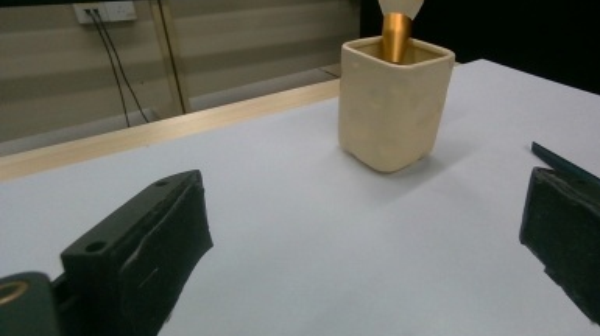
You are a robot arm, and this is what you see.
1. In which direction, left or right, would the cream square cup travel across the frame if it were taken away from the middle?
Right.
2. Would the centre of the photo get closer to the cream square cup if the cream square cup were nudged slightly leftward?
Yes.
